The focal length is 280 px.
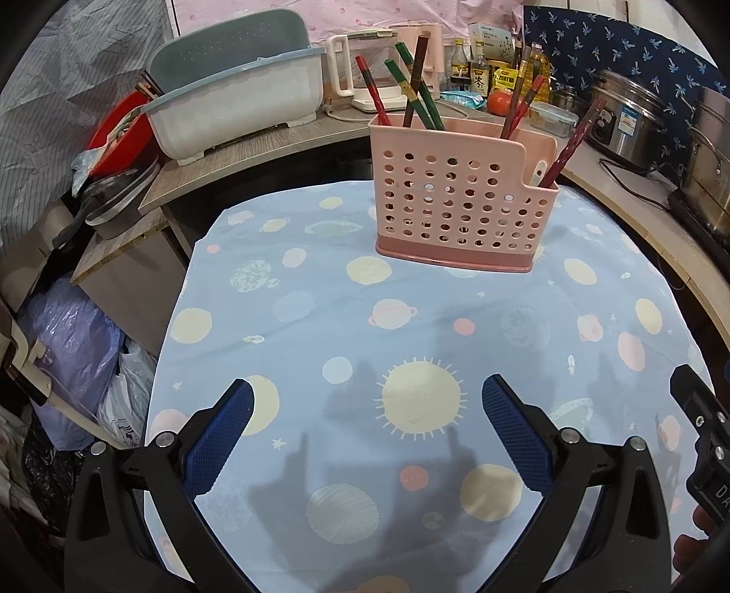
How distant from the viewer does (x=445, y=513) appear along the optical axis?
0.143 meters

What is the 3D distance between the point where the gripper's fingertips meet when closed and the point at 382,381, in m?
0.093

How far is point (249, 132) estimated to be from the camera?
0.505 metres

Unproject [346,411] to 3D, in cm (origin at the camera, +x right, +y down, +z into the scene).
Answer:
(-1.5, 8.8, 20.2)

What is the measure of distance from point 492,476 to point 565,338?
15.1 cm

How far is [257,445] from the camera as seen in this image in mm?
184

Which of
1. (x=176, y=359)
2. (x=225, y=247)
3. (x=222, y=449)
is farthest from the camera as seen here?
(x=225, y=247)

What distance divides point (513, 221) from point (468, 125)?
108 mm

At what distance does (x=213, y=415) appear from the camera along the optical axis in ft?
0.260

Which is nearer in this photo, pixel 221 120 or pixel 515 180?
pixel 515 180

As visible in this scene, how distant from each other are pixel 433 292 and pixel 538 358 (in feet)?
0.401

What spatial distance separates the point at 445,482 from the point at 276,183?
2.087 ft

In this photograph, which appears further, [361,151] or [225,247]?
[361,151]

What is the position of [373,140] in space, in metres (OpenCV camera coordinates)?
(0.007, -0.138, 0.222)

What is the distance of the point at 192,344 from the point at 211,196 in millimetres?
495

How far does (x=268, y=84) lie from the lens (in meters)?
0.418

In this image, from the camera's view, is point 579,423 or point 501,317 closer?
point 579,423

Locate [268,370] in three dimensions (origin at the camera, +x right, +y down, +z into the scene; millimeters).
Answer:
(-84, 65, 228)

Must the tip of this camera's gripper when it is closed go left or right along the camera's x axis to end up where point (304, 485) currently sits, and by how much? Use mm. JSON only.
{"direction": "left", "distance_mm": 44}

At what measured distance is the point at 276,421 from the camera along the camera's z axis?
0.198 m

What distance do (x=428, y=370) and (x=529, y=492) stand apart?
0.438 feet

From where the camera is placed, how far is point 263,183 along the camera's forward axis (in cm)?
57.3

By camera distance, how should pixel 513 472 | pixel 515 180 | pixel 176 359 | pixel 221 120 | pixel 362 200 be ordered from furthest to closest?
pixel 221 120 → pixel 362 200 → pixel 176 359 → pixel 515 180 → pixel 513 472

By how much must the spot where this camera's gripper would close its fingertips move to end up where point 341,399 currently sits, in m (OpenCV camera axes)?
(-0.018, 0.046, 0.078)

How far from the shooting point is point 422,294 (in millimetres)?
273

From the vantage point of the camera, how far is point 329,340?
24.5cm

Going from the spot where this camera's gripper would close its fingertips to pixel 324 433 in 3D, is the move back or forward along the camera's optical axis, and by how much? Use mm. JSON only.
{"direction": "forward", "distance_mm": 60}
